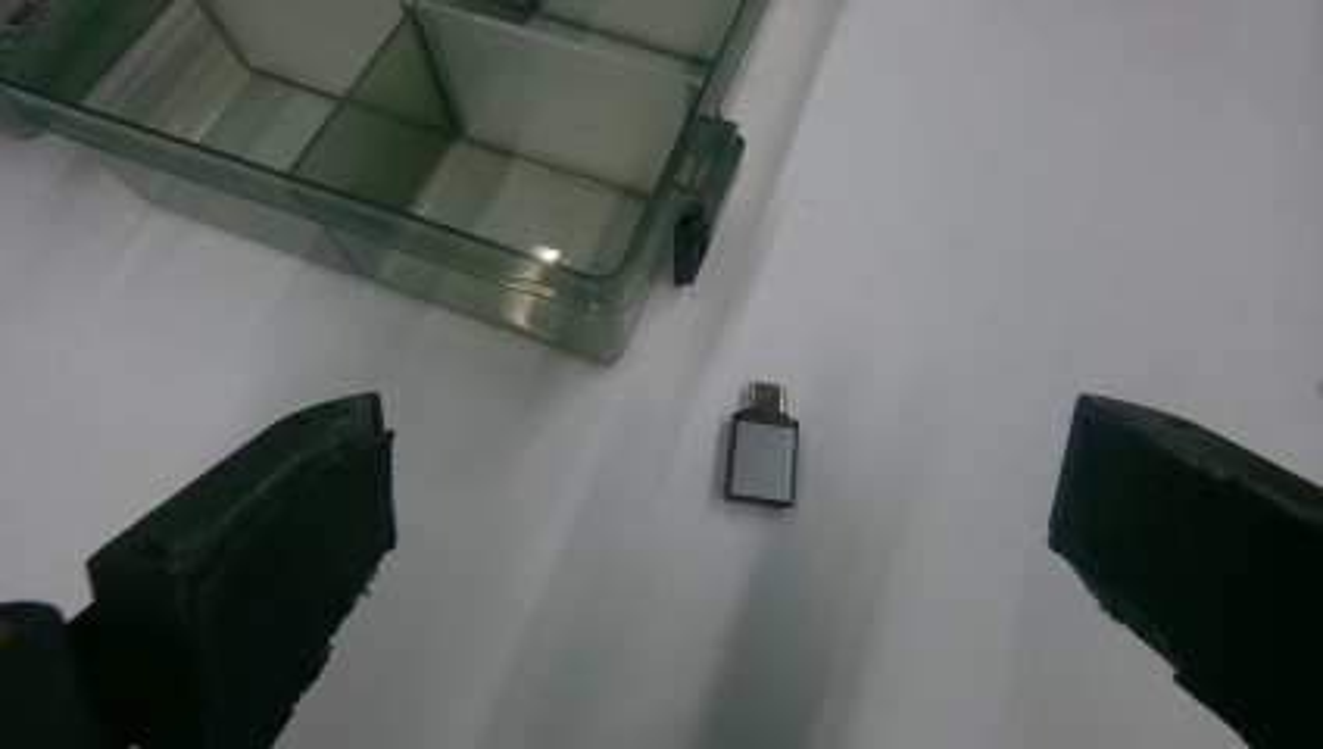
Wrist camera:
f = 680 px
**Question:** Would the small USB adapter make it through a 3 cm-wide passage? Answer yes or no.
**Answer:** yes

